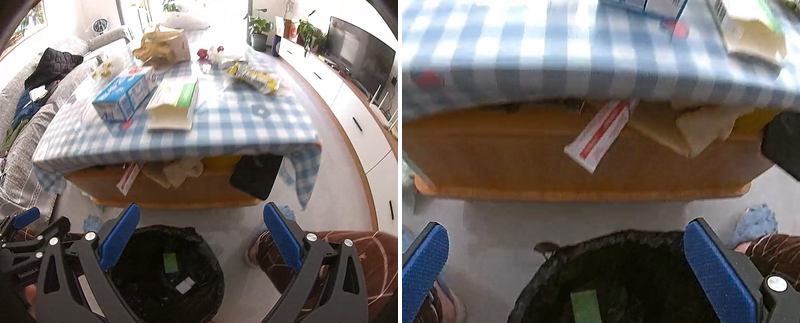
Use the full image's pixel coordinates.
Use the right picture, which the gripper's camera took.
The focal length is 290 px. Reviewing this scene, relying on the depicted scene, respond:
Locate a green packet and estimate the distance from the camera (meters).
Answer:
[586, 310], 0.483 meters

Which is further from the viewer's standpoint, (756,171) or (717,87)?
(756,171)

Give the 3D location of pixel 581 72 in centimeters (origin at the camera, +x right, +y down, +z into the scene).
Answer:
(-1.1, -5.5, 17.5)

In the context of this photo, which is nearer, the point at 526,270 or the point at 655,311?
the point at 655,311

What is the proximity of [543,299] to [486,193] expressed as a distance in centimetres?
18.6

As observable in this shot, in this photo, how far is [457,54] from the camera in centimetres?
16.2

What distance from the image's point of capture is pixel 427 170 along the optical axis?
355 mm

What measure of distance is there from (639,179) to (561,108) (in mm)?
176

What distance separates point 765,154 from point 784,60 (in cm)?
13.2

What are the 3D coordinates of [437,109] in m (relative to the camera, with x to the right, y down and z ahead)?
(-0.141, -0.044, 0.223)

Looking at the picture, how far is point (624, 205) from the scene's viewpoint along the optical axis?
64.2 centimetres

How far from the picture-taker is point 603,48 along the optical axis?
0.182 meters

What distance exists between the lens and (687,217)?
655 mm

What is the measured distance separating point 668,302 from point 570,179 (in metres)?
0.260

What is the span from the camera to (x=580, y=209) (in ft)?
2.037

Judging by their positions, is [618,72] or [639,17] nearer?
[618,72]

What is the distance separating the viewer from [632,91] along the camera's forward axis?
193mm

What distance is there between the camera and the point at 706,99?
0.667ft
